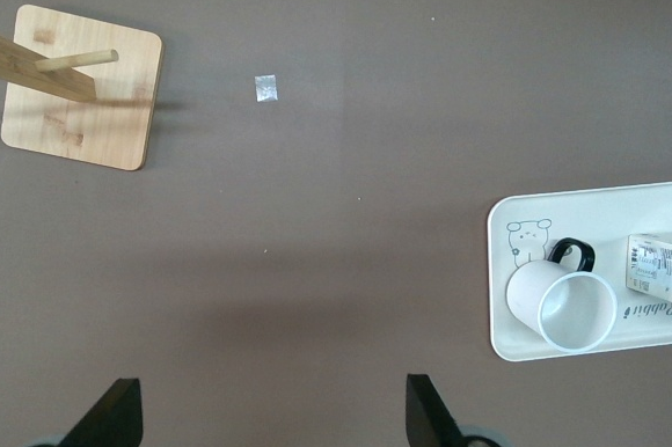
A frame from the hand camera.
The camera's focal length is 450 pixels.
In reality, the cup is 3.8 inches wide.
